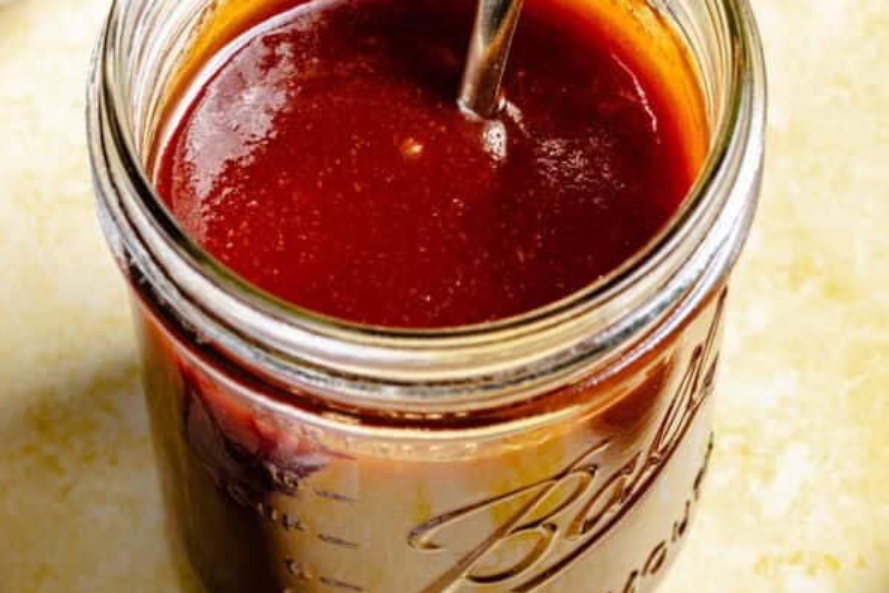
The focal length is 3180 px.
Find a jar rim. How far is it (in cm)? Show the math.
Location: (455, 346)
Edges: (93, 148), (755, 199)
Apparent size = √((755 − 93)² + (199 − 148)²) = 664 px
Actual size ≈ 8.5 cm
Distance = focal length × actual size / apparent size = 3180 × 8.5 / 664 = 40.7 cm
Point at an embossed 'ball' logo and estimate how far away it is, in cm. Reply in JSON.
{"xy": [561, 502], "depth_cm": 42.9}
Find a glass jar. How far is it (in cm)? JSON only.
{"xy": [427, 426], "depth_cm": 40.4}
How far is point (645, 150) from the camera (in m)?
0.441
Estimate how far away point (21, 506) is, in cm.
49.8
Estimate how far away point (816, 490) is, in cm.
49.6
